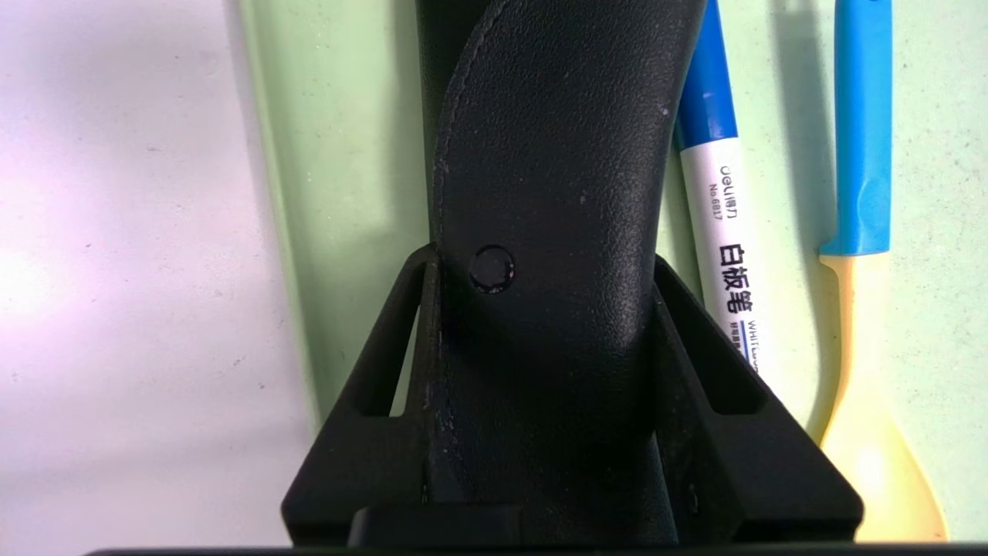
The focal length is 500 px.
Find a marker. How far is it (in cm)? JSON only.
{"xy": [722, 211], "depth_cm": 13.6}
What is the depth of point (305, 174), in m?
0.132
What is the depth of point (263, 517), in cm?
13.5
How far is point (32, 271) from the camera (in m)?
0.125
